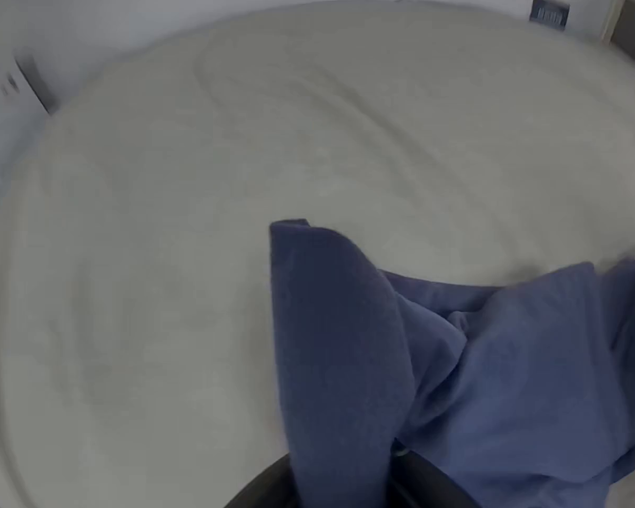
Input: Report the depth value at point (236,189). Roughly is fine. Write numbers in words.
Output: Twenty-eight centimetres
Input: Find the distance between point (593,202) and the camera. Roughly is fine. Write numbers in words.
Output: Twenty-four centimetres
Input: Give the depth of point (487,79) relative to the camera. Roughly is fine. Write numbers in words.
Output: Thirty-eight centimetres
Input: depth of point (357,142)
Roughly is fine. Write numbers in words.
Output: Thirty centimetres
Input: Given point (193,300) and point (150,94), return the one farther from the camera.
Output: Point (150,94)
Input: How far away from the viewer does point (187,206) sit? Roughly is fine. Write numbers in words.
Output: Twenty-eight centimetres
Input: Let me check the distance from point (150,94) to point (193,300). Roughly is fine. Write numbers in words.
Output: Forty-eight centimetres
